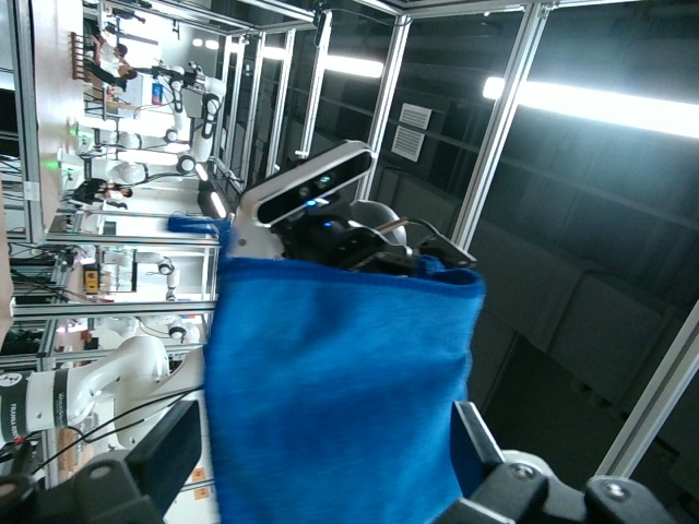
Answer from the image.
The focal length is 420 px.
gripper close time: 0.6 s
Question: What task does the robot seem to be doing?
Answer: It seems to be handling a piece of cloth, perhaps to fold or move it.

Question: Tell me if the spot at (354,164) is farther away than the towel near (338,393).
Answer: yes

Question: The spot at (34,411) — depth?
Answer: 77.5 cm

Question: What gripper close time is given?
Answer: The gripper close time given is 0.6 s.

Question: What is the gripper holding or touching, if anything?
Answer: The gripper seems to be holding a blue cloth between its black fingers.

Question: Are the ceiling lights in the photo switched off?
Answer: No, the ceiling lights are on.

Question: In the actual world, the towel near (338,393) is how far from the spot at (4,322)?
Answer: 137.0 cm

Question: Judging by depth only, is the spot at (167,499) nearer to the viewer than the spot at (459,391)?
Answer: yes

